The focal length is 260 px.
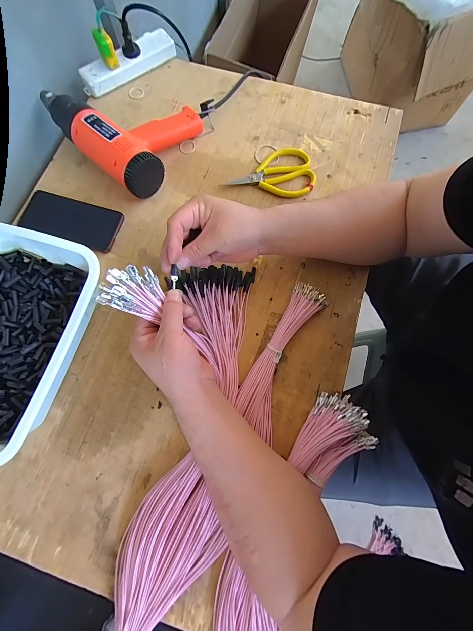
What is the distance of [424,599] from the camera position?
0.214 m

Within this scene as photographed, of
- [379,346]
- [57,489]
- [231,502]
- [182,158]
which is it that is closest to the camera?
[231,502]

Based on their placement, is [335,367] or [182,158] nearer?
[335,367]

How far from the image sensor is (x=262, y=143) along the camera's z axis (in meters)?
0.494

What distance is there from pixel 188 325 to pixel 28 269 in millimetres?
277

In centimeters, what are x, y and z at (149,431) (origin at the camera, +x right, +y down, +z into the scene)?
(-12.1, 16.3, 36.9)

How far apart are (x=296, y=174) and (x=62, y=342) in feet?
1.514

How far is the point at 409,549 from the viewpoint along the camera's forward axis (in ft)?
2.874

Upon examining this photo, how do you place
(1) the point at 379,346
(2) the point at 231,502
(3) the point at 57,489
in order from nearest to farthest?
(2) the point at 231,502 < (3) the point at 57,489 < (1) the point at 379,346

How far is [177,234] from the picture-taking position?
303 mm

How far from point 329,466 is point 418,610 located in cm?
13.9

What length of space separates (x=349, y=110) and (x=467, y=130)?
141.0 centimetres

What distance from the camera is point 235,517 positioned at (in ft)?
0.874

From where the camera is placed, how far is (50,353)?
0.354m

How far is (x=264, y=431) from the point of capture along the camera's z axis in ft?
1.202

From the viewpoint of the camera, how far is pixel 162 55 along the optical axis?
1.729 ft

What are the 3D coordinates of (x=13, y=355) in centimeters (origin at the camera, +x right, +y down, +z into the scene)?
(-30.8, 5.6, 36.3)

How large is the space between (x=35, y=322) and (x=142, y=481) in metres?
0.272

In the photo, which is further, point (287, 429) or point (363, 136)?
point (363, 136)

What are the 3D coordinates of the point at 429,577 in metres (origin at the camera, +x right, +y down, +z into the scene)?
(0.167, 0.226, 0.227)

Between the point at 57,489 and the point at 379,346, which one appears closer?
the point at 57,489

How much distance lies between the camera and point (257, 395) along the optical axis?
0.363 meters

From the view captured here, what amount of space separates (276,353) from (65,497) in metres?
0.340
